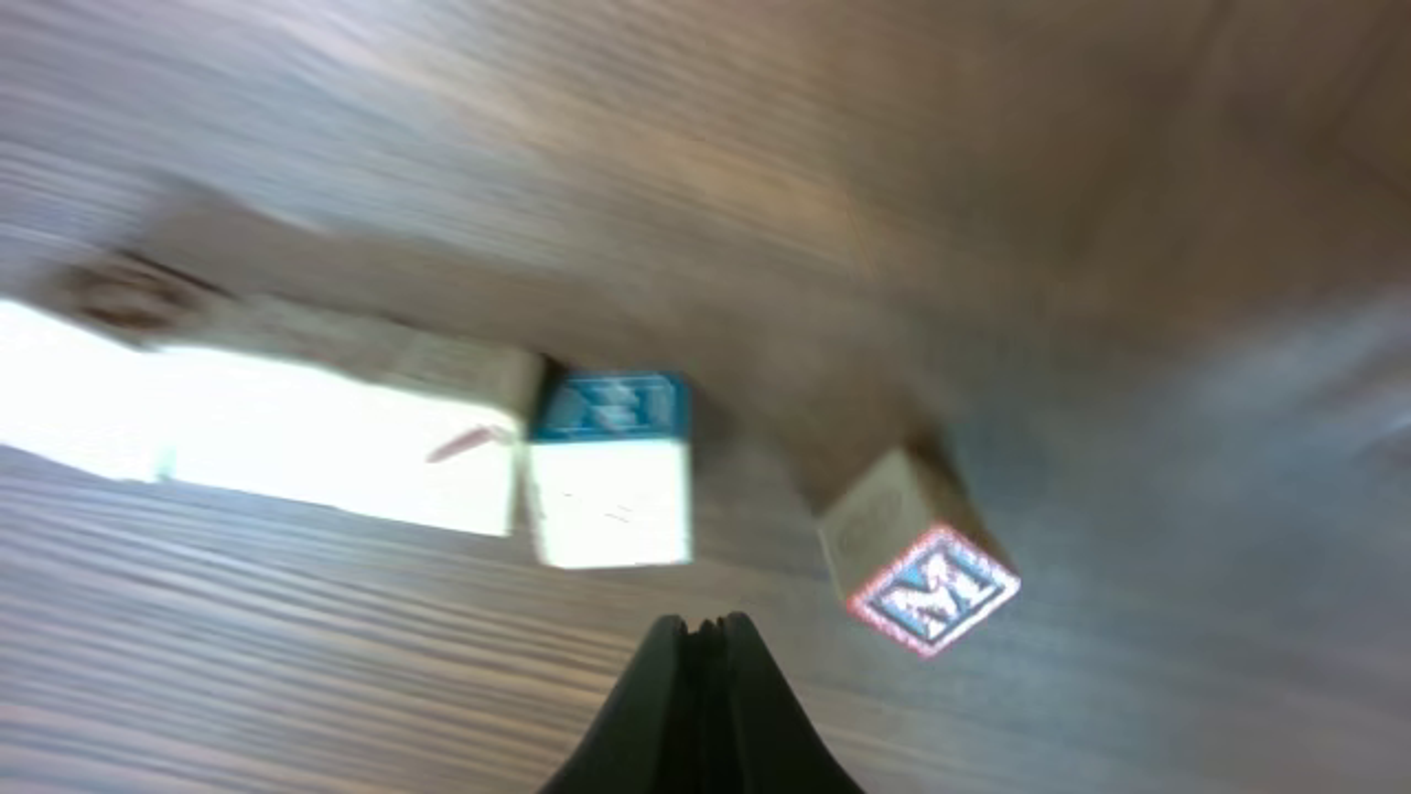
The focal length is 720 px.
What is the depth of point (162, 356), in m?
0.12
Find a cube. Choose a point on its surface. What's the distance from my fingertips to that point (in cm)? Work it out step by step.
Where the fingertips would meet: pixel (699, 651), depth ≈ 9.5 cm
Cube: pixel (922, 581), depth ≈ 15.3 cm
Forward = object depth - fingertip depth = 15.3 - 9.5 = 5.8 cm
Right of the fingertips ≈ 4.7 cm
Down from the fingertips ≈ 0.5 cm
Total distance = sqrt(forward^2 + right^2 + down^2) = sqrt(5.8^2 + 4.7^2 + 0.5^2) = 7.5 cm
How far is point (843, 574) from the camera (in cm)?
16.4
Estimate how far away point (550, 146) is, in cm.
13.9
